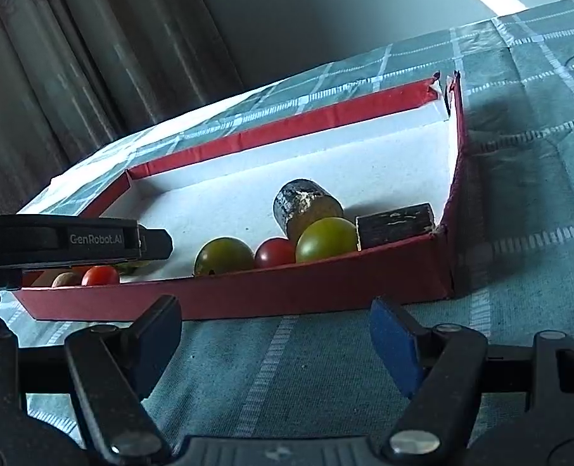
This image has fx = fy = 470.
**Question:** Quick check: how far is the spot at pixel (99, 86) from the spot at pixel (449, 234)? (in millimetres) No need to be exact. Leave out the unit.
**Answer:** 1123

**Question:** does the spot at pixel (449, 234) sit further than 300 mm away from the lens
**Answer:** Nope

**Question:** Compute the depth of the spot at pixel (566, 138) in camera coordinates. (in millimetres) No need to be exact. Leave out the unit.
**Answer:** 252

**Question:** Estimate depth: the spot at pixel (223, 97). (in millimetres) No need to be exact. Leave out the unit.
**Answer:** 1416

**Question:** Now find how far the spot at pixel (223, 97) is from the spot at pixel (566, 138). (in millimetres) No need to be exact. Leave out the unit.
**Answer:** 1274

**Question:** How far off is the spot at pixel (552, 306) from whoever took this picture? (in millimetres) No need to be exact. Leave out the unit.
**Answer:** 164

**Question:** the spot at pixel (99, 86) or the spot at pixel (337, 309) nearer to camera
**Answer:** spot at pixel (337, 309)

